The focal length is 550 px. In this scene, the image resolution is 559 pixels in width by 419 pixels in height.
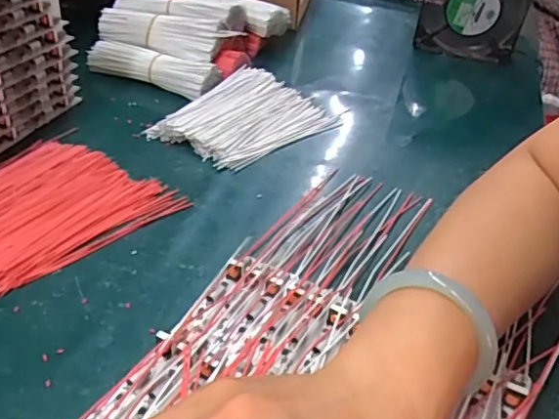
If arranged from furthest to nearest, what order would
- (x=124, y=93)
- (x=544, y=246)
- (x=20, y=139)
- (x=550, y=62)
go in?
(x=550, y=62) > (x=124, y=93) > (x=20, y=139) > (x=544, y=246)

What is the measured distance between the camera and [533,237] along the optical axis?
0.319 m

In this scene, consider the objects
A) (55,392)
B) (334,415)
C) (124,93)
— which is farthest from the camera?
(124,93)

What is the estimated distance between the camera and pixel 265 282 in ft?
1.162

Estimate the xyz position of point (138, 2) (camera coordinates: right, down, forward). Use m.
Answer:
(-0.165, -0.240, 0.631)

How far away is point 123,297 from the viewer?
351 millimetres

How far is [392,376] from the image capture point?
23.4 centimetres

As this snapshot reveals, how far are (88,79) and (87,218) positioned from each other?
0.256 meters

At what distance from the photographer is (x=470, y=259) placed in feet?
0.972

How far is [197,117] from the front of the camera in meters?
0.514

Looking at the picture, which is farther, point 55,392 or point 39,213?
point 39,213

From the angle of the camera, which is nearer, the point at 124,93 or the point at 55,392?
the point at 55,392

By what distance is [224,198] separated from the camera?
451 millimetres

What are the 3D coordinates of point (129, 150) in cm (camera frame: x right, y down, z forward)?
(-13.6, -5.3, 49.1)

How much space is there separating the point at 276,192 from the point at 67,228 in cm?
16.8

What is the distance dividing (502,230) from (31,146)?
0.380 metres

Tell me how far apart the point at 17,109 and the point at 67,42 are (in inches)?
3.26

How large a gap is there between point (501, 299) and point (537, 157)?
10.5 cm

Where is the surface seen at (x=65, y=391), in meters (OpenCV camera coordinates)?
(-0.116, 0.098, 0.292)

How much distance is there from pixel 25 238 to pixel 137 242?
7.6 cm

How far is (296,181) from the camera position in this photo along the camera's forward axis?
476 mm

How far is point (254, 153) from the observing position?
1.649ft

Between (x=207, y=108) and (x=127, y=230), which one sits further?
(x=207, y=108)
